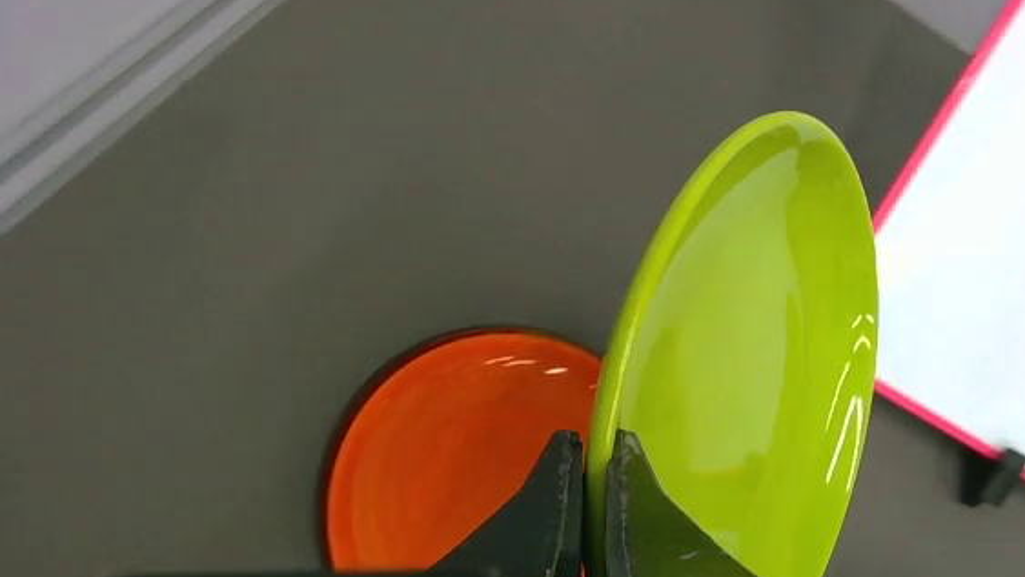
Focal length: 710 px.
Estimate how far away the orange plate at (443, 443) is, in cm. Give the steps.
Actual span ≈ 12.8 cm
Edges: (326, 537), (562, 342)
Span in the image = sqrt((562 - 326)^2 + (537 - 342)^2) = 306 px
Distance = focal length * actual span / span in the image = 710 * 12.8 / 306 = 29.7 cm
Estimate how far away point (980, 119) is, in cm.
34.2
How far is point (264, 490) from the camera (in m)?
0.288
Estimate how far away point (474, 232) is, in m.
0.361
